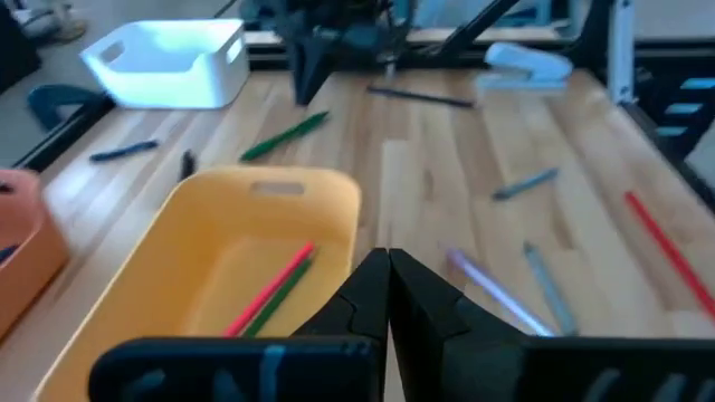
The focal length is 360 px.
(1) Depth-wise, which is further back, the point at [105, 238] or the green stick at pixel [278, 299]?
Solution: point at [105, 238]
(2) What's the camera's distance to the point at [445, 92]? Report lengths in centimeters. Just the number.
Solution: 53.1
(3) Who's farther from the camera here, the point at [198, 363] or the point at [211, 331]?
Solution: point at [211, 331]
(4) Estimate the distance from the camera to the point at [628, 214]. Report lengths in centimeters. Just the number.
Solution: 34.3
